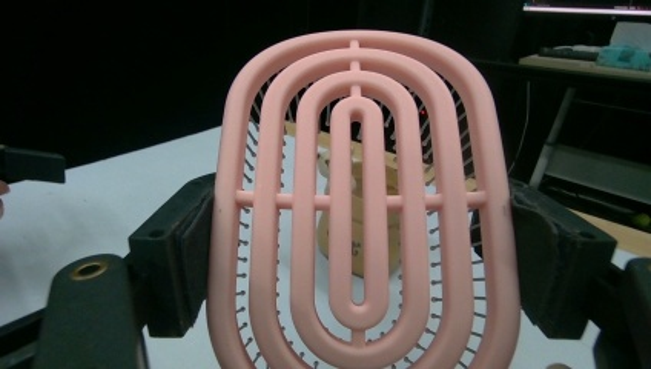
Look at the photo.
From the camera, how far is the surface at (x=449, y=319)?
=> Its depth is about 2.8 inches.
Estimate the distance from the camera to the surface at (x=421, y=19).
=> It's 68.8 inches away.
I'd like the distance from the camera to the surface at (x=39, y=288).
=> 10.3 inches or so.
